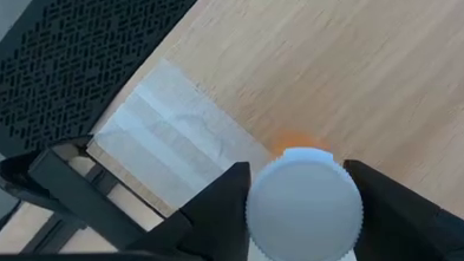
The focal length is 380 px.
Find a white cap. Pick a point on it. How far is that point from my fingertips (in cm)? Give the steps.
Where the fingertips would meet: at (296, 179), depth ~ 11.0 cm
White cap: at (302, 198), depth ~ 8.2 cm
Ahead = object depth - fingertip depth = 8.2 - 11.0 = -2.8 cm
Right of the fingertips ~ -0.1 cm
Down from the fingertips ~ 0.0 cm
Straight-line distance = sqrt(ahead**2 + right**2 + down**2) = sqrt((-2.8)**2 + (-0.1)**2 + 0.0**2) = 2.8 cm
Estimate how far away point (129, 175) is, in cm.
15.3
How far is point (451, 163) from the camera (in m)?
0.149
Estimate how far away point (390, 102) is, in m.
0.149
